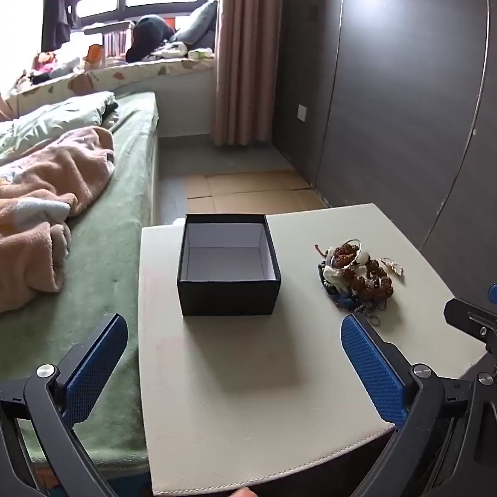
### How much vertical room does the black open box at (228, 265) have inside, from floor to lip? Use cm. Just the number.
5.5

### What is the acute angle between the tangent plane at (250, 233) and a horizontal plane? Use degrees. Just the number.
89

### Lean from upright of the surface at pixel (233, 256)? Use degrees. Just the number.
88

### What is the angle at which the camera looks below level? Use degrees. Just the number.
42

